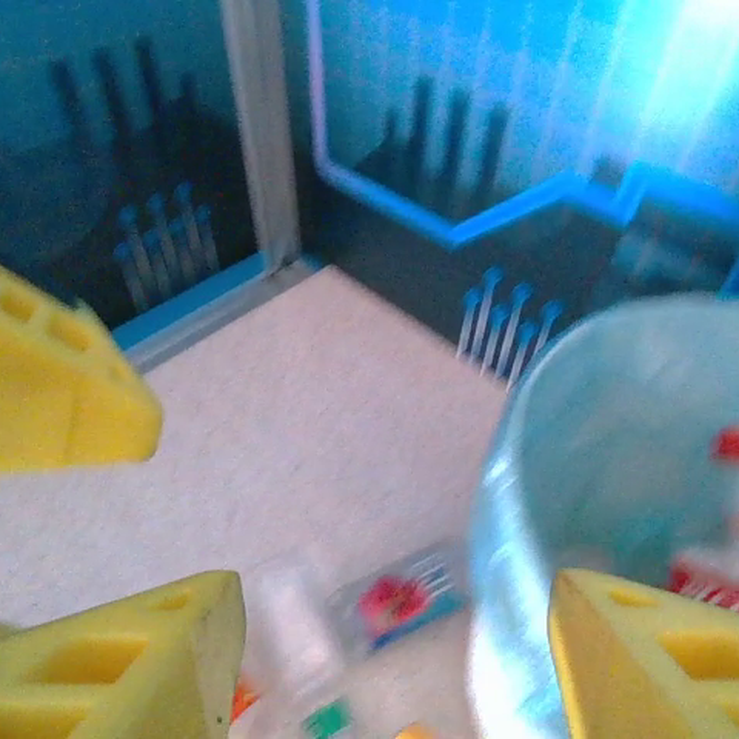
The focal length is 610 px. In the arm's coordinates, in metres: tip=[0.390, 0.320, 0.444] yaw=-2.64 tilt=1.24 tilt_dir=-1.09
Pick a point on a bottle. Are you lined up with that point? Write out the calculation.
Bottle: at (733, 570)
Where the gripper would land if it went straight down: below the image
Error right in the image: about 0.200 m
Error up in the image: about 0.114 m
Image right, in the arm's axes = (cos(yaw), sin(yaw)) = (cos(-2.64), sin(-2.64)) = (-0.877, -0.481)
Image up, in the arm's axes = (-sin(yaw), cos(yaw)) = (0.481, -0.877)
Move = error right * image right + error up * image up = 0.200 * (-0.877, -0.481) + 0.114 * (0.481, -0.877) = (-0.121, -0.196) m
Target = tip + move = (0.390, 0.320) + (-0.121, -0.196) = (0.269, 0.124) m
Length of the move = sqrt((-0.121)^2 + (-0.196)^2) = 0.230 m
Lined up (within 0.02 m)? 0.230 >= 0.02, so no
